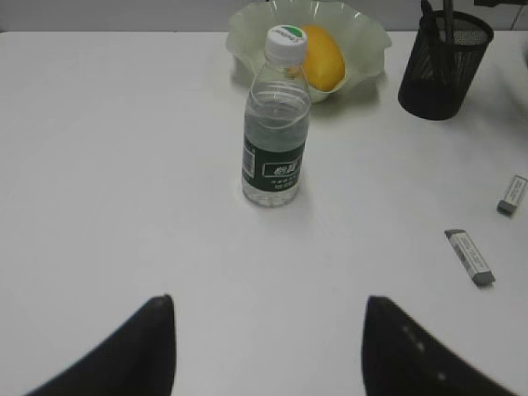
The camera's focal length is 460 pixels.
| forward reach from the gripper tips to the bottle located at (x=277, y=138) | 289 millimeters |
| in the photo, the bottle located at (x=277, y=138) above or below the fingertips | Above |
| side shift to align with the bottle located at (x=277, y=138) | Right: 13 millimeters |
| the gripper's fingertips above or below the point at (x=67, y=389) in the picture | Above |
